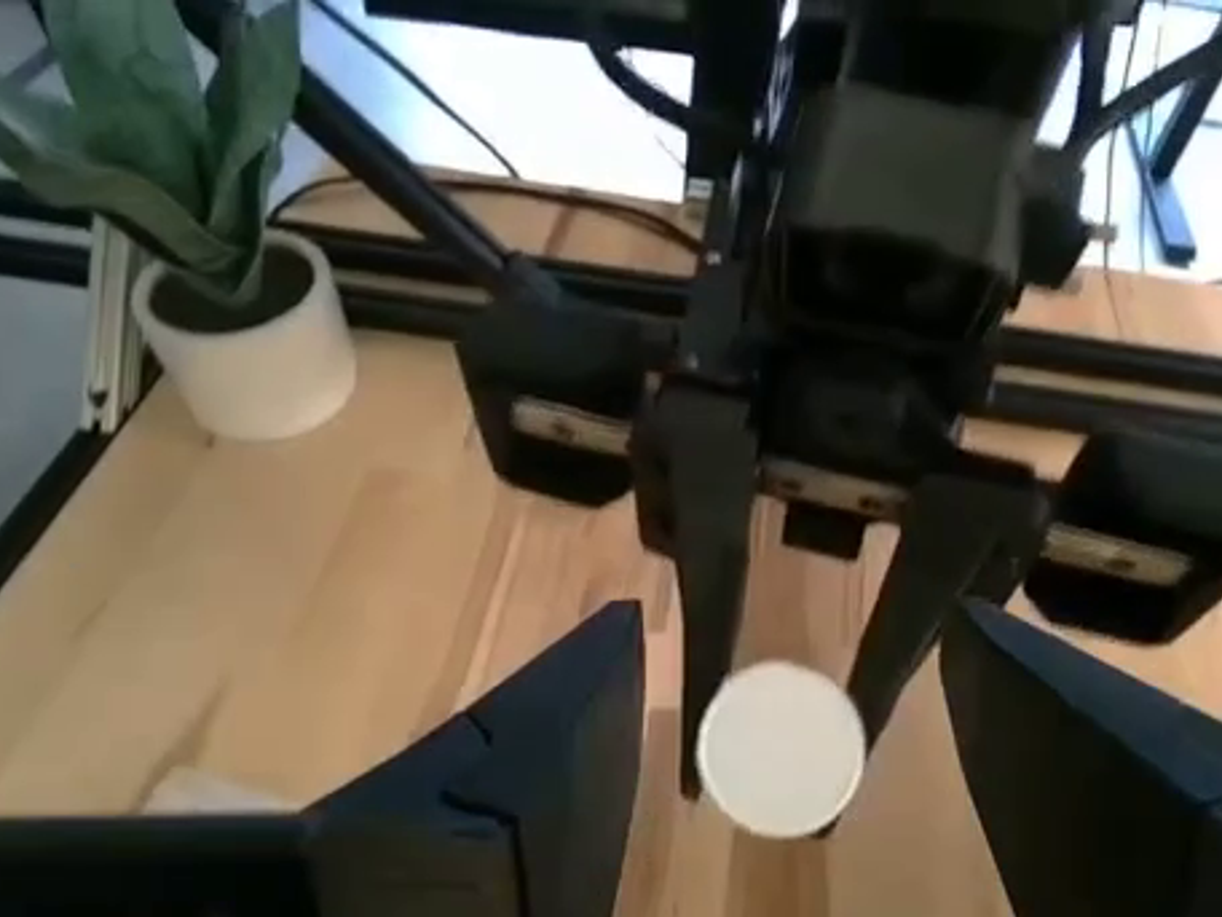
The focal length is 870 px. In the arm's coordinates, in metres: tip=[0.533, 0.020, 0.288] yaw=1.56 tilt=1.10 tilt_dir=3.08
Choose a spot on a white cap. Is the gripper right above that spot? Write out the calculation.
White cap: pixel (781, 749)
Spot straight below the gripper: (773, 741)
Gap right in the image ≈ 0.001 m
Gap up in the image ≈ -0.001 m
Image right, in the arm's axes = (cos(yaw), sin(yaw)) = (cos(1.56), sin(1.56)) = (0.011, 1.000)
Image up, in the arm's axes = (-sin(yaw), cos(yaw)) = (-1.000, 0.011)
Move = gap right × image right + gap up × image up = 0.001 × (0.011, 1.000) + (-0.001) × (-1.000, 0.011) = (0.001, 0.001) m
New position = tip + move = (0.533, 0.020) + (0.001, 0.001) = (0.534, 0.021) m
Distance to move = √(0.001² + 0.001²) = 0.001 m
Lined up (within 0.02 m)? 0.001 < 0.02, so yes
